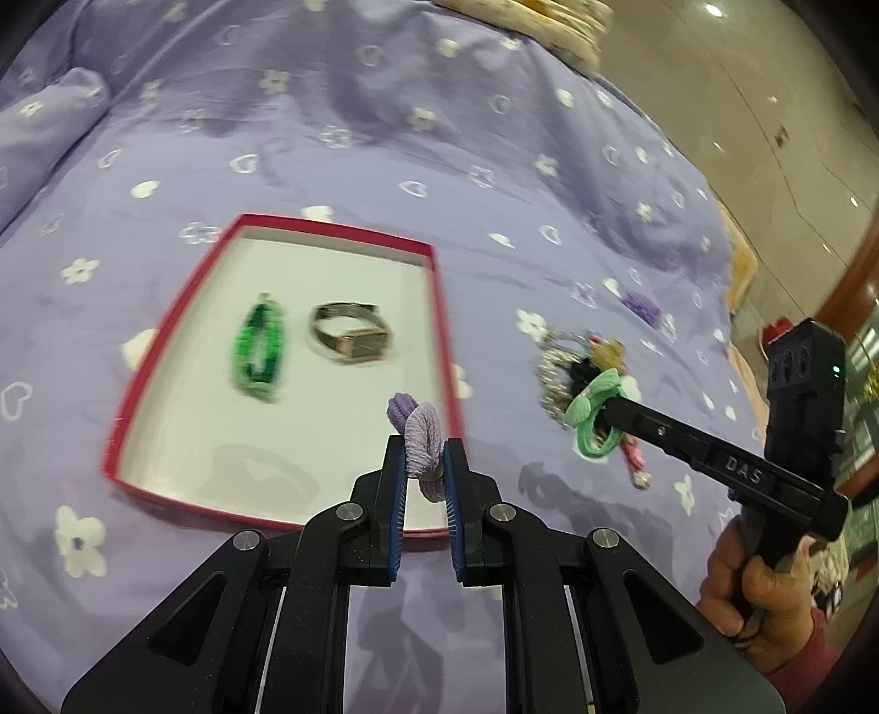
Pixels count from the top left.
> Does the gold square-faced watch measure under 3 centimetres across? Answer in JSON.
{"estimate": false}
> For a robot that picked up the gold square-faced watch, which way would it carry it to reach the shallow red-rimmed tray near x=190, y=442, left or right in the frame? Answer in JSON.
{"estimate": "left"}
